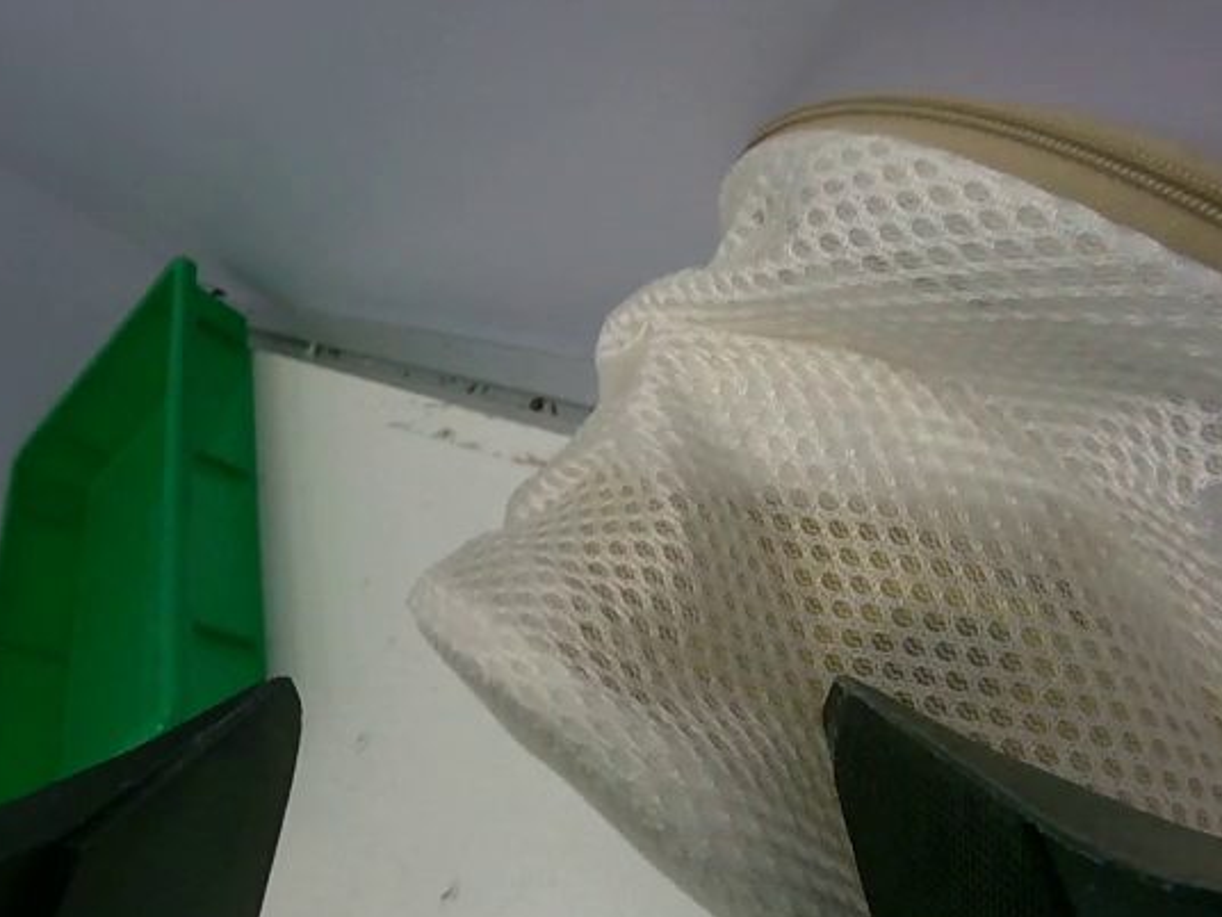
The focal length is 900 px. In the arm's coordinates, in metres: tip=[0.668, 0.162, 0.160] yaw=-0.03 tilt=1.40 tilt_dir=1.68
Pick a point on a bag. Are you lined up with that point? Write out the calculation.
Bag: at (935, 448)
Going straight down, the gripper lands at: (557, 662)
Error right in the image ≈ 0.059 m
Error up in the image ≈ 0.034 m
Image right, in the arm's axes = (cos(yaw), sin(yaw)) = (cos(-0.03), sin(-0.03)) = (1.000, -0.030)
Image up, in the arm's axes = (-sin(yaw), cos(yaw)) = (0.030, 1.000)
Move = error right * image right + error up * image up = 0.059 * (1.000, -0.030) + 0.034 * (0.030, 1.000) = (0.060, 0.032) m
Target = tip + move = (0.668, 0.162) + (0.060, 0.032) = (0.728, 0.194) m
Distance to move = sqrt(0.060^2 + 0.032^2) = 0.068 m
Lined up (within 0.02 m)? 0.068 >= 0.02, so no
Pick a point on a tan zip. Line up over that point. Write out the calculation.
Tan zip: at (1202, 208)
Going straight down, the gripper lands at: (557, 662)
Error right in the image ≈ 0.104 m
Error up in the image ≈ 0.058 m
Image right, in the arm's axes = (cos(yaw), sin(yaw)) = (cos(-0.03), sin(-0.03)) = (1.000, -0.030)
Image up, in the arm's axes = (-sin(yaw), cos(yaw)) = (0.030, 1.000)
Move = error right * image right + error up * image up = 0.104 * (1.000, -0.030) + 0.058 * (0.030, 1.000) = (0.106, 0.055) m
Target = tip + move = (0.668, 0.162) + (0.106, 0.055) = (0.774, 0.217) m
Distance to move = sqrt(0.106^2 + 0.055^2) = 0.119 m
Lined up before moving (within 0.02 m)? 0.119 >= 0.02, so no
